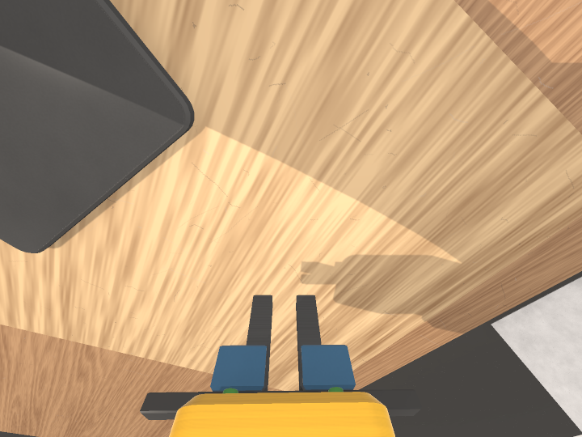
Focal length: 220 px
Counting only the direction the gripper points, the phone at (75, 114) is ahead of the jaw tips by 2.9 cm.
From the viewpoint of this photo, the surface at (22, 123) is 9.5 cm away.
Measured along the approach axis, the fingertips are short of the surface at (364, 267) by 3.3 cm.
